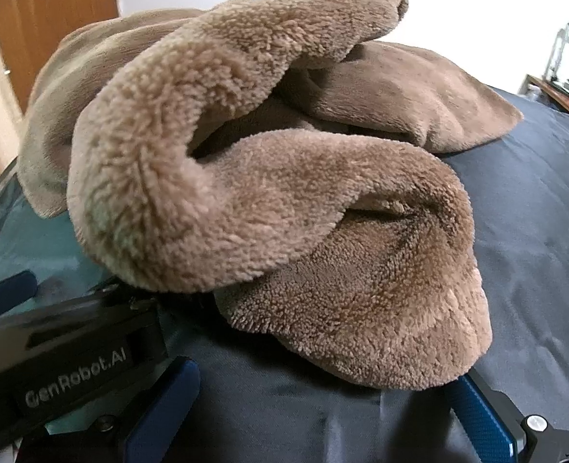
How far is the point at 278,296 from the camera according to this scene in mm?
84

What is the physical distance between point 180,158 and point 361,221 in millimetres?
50

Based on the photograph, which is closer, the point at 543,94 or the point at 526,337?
the point at 526,337

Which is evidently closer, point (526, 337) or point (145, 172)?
point (145, 172)

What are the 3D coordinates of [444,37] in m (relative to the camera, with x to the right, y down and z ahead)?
(0.707, -0.957, 1.047)

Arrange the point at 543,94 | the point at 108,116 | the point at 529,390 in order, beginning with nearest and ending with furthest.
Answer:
the point at 108,116, the point at 529,390, the point at 543,94

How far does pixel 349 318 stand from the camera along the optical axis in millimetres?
80

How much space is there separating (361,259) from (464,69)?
1592mm

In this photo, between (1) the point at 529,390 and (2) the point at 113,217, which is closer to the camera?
(2) the point at 113,217

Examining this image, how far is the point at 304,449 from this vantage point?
0.092m

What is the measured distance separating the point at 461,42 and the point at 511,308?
1.508 meters

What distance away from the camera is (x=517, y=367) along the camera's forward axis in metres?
0.099

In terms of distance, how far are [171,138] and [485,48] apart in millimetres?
1635

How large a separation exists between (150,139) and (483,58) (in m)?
1.648

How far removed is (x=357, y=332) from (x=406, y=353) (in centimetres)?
1.6

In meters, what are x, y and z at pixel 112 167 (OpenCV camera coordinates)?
(-0.037, -0.014, 0.055)

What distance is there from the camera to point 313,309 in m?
0.082

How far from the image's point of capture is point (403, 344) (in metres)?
0.076

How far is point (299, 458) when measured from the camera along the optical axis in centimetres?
9.0

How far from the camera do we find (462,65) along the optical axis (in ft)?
3.671

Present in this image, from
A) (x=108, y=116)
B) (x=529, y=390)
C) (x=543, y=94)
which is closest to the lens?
(x=108, y=116)

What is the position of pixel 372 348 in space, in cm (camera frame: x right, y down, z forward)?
(2.5, 3.3, 7.8)

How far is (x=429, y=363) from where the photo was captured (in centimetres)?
7.5
